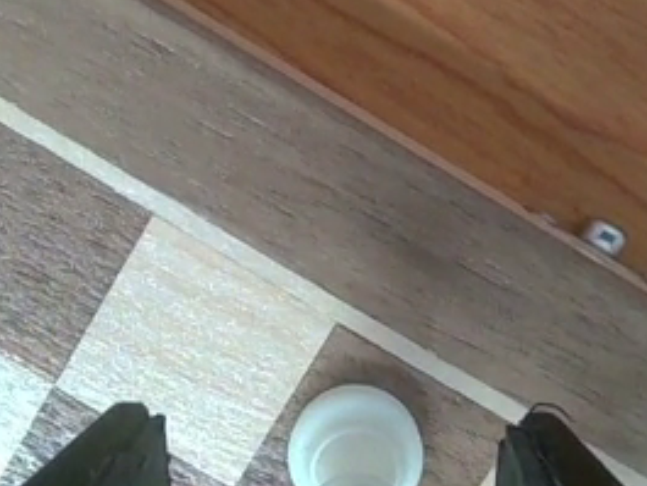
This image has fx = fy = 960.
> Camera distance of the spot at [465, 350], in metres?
0.140
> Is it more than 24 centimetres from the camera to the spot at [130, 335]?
no
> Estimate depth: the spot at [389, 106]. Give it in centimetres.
15.7
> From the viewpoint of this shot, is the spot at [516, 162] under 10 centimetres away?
no
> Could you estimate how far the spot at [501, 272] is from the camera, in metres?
0.138
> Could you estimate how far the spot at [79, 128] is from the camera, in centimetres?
13.5
